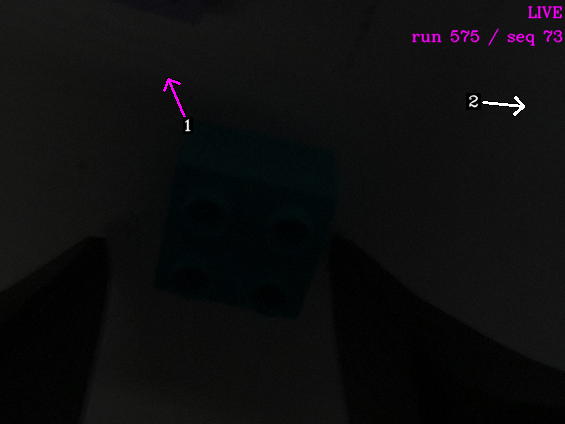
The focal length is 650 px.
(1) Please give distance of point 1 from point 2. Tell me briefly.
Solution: My estimate is 0.072 m.
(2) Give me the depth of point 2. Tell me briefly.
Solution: Somewhere near 0.131 m.
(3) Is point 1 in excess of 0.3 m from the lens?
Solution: no
